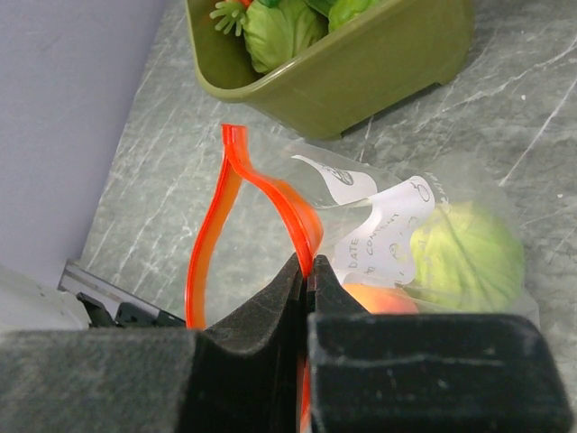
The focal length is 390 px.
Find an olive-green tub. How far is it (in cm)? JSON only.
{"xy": [395, 51], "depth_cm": 34.5}
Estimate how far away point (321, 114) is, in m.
0.410
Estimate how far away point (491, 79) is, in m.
0.412
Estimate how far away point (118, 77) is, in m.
0.723
